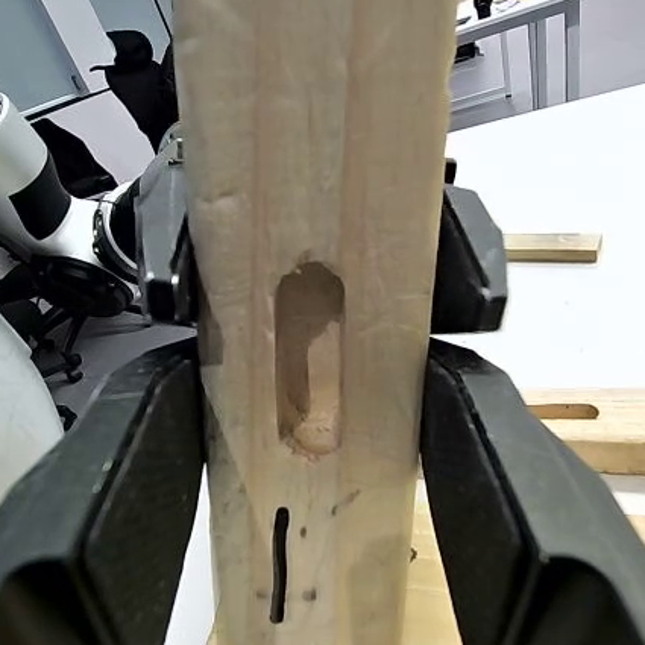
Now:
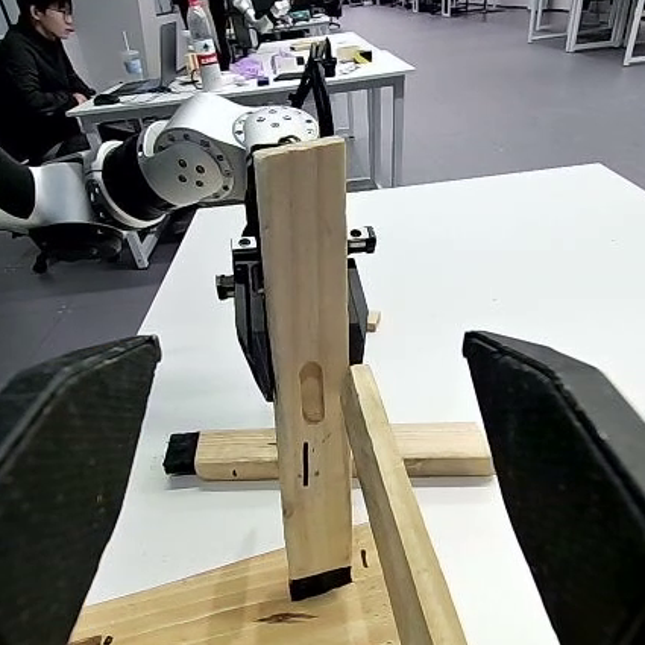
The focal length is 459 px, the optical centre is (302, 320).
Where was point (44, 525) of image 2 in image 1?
on the gripper
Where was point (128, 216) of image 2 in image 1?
moved
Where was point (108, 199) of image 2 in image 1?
moved
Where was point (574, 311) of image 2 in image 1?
out of view
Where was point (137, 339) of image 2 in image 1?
on the gripper
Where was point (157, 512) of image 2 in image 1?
hidden
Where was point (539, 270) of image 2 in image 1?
out of view
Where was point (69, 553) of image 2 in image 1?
on the gripper
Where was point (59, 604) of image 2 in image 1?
on the gripper
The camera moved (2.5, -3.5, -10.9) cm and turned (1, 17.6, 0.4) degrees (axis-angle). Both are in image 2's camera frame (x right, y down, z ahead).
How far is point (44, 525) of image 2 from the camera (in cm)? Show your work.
Same point in image 1: it moves with the camera, so can't triangulate
Depth by eye ≈ 6.2 cm
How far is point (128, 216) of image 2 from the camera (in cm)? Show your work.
Same point in image 1: it moved, so can't triangulate
Depth by eye ≈ 34.8 cm
